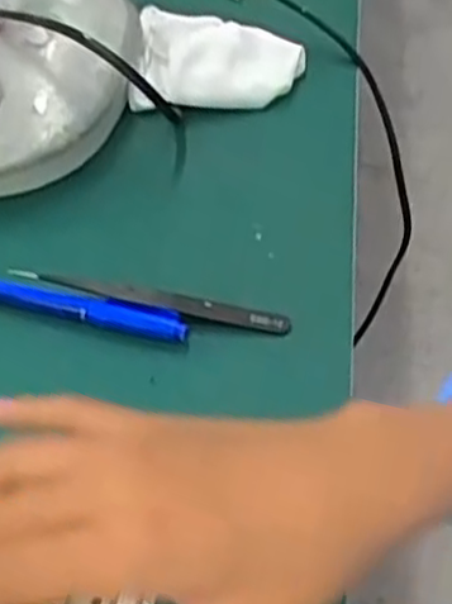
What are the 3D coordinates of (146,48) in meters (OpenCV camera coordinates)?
(-0.044, -0.137, 0.497)

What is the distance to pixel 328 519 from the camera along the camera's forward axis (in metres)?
0.248

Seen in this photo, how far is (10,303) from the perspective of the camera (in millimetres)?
410

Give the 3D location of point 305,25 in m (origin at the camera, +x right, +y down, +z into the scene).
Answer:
(0.046, -0.153, 0.506)

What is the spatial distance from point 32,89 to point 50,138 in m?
0.031

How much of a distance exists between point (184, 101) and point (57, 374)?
182mm

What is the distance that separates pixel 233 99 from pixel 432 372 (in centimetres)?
80.2

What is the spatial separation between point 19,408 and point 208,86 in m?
0.243

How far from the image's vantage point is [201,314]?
0.395 meters

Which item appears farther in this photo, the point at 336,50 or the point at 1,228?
the point at 336,50

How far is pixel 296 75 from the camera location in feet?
1.640

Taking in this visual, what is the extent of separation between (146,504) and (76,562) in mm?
25

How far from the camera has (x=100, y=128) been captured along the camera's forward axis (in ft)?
1.535

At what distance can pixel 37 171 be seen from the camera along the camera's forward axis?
0.454 meters

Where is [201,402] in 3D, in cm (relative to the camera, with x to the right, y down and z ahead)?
(-1.1, 4.6, 38.5)

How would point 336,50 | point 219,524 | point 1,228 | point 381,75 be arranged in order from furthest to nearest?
point 381,75 > point 336,50 > point 1,228 > point 219,524

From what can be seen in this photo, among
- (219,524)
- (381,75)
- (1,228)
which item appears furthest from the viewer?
(381,75)

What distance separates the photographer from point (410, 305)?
127.1cm

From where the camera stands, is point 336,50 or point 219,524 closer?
point 219,524

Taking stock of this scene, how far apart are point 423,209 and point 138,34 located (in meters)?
0.945

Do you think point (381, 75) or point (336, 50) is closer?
point (336, 50)

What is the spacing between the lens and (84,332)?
39.6cm

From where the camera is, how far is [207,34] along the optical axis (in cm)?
48.9
